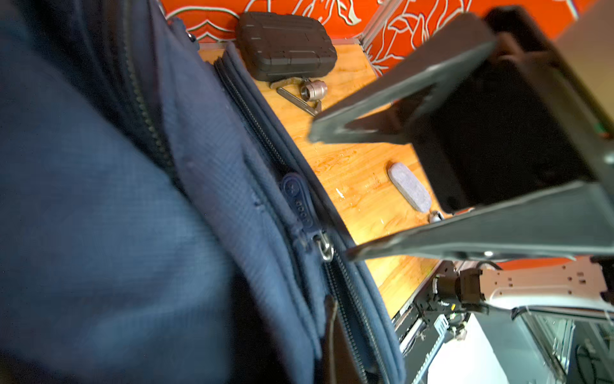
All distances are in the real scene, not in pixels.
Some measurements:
est. distance the point at x=439, y=331 to the point at x=510, y=124:
63cm.
viewer distance to the point at x=510, y=124:
9cm.
deeper of the point at x=268, y=66 and the point at x=543, y=35:
The point at x=268, y=66.
sensor-to-point at x=439, y=331 distance:
55cm.
foreground pick, the point at x=407, y=183 vs the point at x=499, y=272:
The point at x=499, y=272.
measured depth of the point at x=328, y=84:
64cm.
the point at x=499, y=272 → the point at x=407, y=183 length:
27cm.
est. distance the point at x=328, y=84 to the point at x=268, y=66:
22cm.
